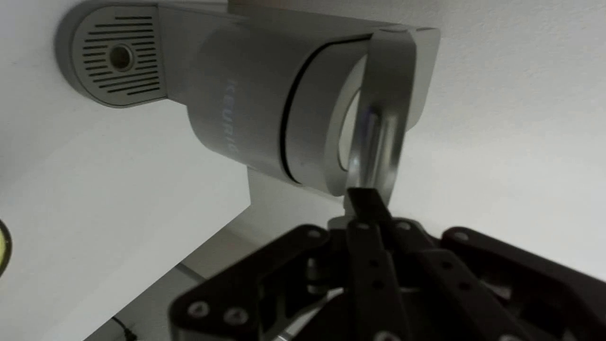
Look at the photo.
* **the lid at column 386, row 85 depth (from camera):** 6.9 inches.
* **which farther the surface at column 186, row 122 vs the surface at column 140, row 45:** The surface at column 186, row 122.
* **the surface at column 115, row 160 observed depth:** 17.1 inches.
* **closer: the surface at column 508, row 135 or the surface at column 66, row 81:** The surface at column 66, row 81.
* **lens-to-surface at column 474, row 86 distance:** 23.2 inches.
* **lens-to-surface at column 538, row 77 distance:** 21.2 inches.
